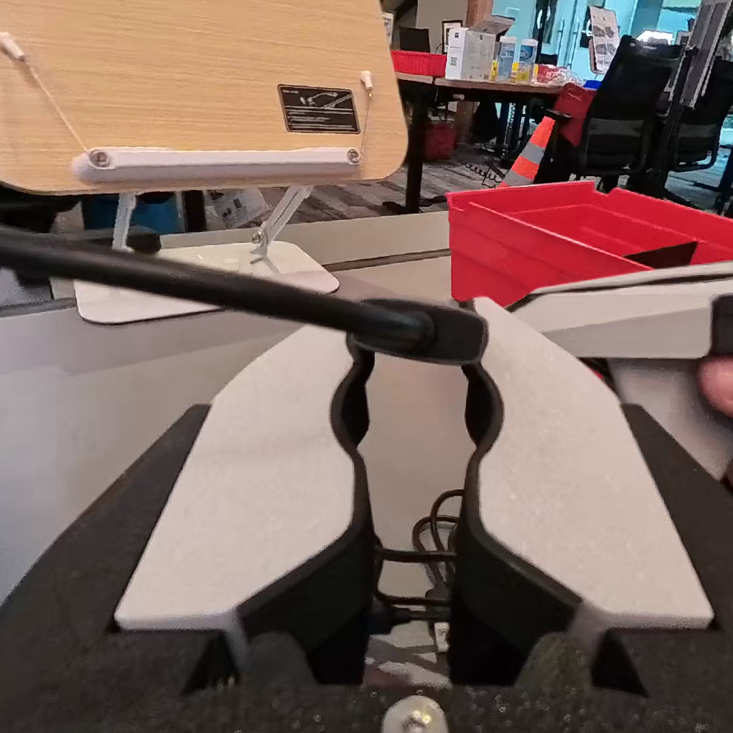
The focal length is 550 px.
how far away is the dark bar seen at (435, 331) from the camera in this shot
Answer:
Approximately 9 centimeters
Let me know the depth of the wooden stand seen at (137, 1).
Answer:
Approximately 41 centimeters
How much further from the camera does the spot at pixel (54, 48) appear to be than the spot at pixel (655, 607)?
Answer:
Approximately 33 centimeters
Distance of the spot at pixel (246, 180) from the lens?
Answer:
Approximately 44 centimeters
